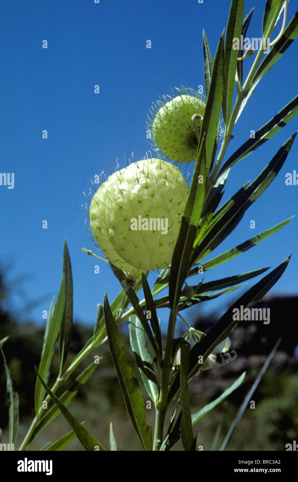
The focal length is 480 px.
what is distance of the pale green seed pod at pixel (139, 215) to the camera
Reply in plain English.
Maybe 24.9 centimeters.
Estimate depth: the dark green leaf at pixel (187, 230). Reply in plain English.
I'd say 25.9 centimeters.
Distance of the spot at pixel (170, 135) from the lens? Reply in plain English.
About 30.1 centimeters.
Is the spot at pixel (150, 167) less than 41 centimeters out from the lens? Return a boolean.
True
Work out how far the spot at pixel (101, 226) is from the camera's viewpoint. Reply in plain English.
It's 26.4 centimeters away.
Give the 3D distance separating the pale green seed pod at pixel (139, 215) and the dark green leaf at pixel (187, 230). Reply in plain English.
About 2.8 centimeters, straight-line.
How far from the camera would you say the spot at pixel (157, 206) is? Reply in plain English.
24.8 centimeters or so.
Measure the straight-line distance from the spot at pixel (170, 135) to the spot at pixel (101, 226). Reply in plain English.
Approximately 8.0 centimeters.
